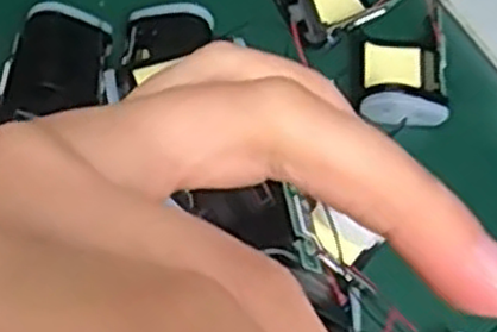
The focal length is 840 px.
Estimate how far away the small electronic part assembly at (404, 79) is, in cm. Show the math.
Edges: (358, 100), (448, 101)
True span ≈ 3.9 cm
Span in the image = sqrt((448 - 358)^2 + (101 - 100)^2) = 90 px
Distance = focal length * true span / span in the image = 840 * 3.9 / 90 = 36.4 cm
